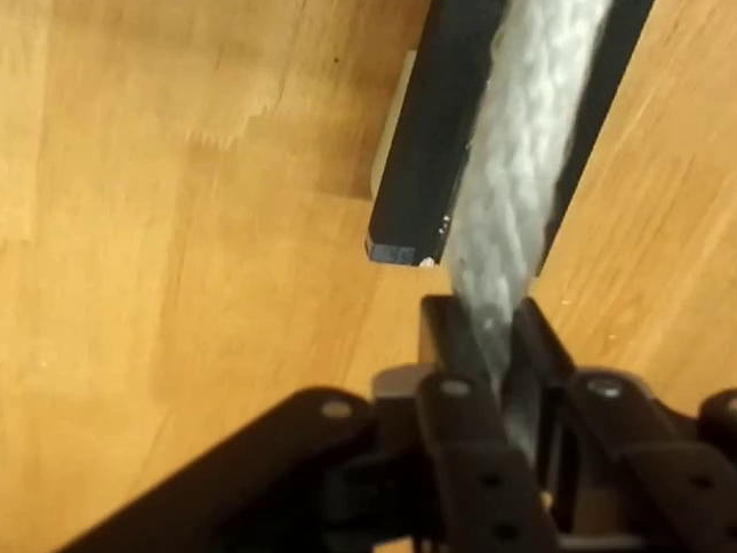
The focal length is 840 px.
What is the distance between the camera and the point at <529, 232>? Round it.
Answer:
Roughly 15 centimetres
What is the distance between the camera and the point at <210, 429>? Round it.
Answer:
Roughly 42 centimetres
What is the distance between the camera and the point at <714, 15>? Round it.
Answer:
Roughly 33 centimetres
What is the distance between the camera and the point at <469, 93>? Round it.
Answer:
Roughly 27 centimetres
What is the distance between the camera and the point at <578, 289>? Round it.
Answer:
Roughly 40 centimetres
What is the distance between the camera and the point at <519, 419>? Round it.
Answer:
Roughly 15 centimetres
